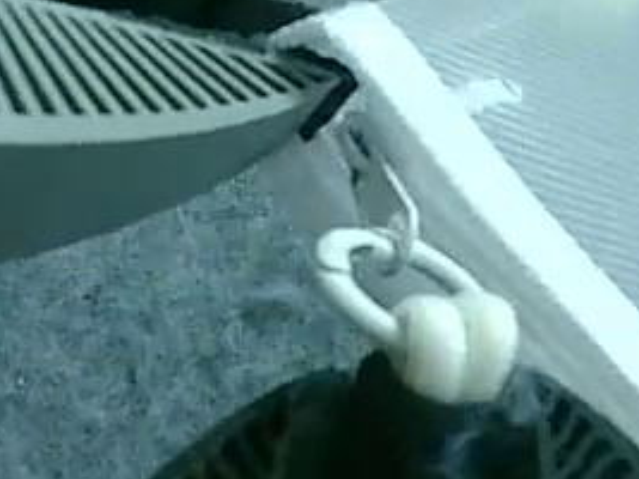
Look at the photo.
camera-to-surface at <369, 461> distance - 11.5 cm.
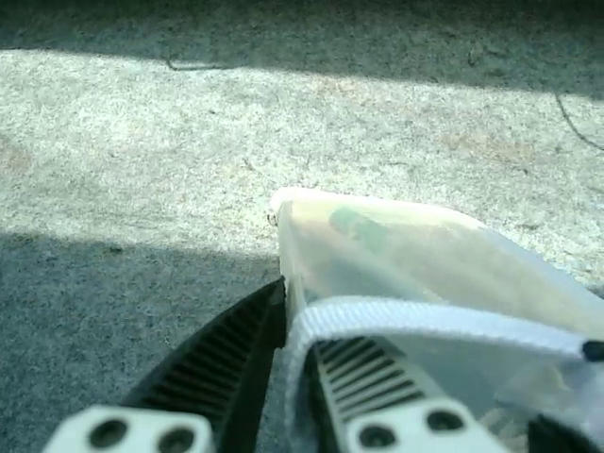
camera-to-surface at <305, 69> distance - 33.4 cm.
